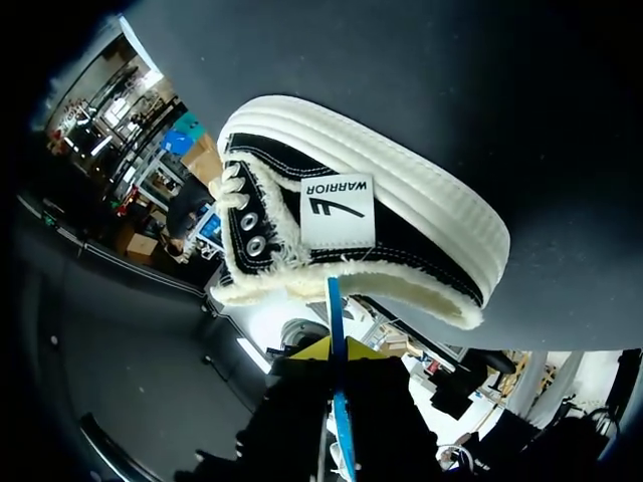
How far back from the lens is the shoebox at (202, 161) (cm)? Depth: 64.1 cm.
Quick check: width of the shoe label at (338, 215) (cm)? About 3.4 cm, judging by the image.
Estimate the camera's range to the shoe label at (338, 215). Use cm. That's 9.3 cm.
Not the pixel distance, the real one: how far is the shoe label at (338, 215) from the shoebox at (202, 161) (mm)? The distance is about 832 mm.
